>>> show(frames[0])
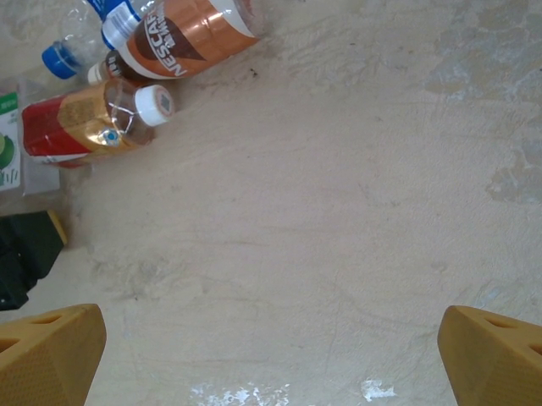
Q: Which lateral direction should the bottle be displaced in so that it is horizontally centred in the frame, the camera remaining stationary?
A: Right
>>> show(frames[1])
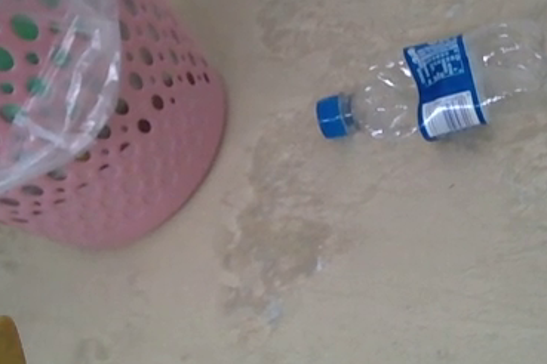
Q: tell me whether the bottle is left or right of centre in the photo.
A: Right
